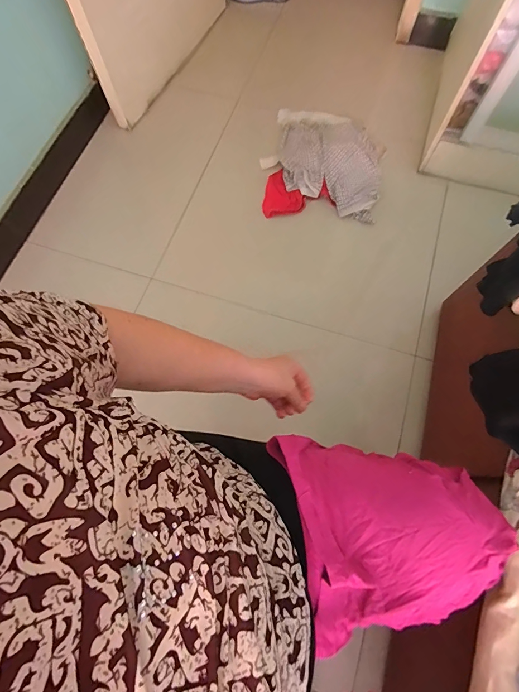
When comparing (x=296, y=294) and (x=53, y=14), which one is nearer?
(x=53, y=14)

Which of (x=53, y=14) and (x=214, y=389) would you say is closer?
(x=214, y=389)

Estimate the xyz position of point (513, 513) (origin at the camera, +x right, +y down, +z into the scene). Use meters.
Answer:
(0.322, 0.213, 0.447)

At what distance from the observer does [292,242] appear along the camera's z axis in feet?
4.44

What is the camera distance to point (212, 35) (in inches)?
55.04

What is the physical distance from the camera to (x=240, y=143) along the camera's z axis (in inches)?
47.93

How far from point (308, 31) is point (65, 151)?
1.15 metres

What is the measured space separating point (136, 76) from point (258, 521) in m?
1.40

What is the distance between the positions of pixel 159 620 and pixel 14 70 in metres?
1.27

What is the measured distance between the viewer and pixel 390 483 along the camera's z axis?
415mm

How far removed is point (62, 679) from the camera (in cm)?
15.8

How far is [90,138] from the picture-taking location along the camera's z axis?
1.18 metres

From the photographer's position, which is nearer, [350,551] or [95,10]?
[350,551]

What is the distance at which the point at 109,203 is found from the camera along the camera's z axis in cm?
112.7

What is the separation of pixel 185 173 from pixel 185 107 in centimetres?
29.4

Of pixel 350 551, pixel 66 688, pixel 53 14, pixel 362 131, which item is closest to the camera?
pixel 66 688

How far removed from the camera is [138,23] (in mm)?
1142

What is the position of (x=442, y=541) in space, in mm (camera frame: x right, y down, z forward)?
(197, 211, 381)

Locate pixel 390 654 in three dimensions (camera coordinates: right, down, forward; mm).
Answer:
(272, 641, 732)

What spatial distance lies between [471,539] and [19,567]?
1.391 feet

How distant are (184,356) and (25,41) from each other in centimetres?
106.2

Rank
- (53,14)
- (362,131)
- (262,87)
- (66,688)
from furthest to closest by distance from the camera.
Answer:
(262,87), (362,131), (53,14), (66,688)

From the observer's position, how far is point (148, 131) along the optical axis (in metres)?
1.22
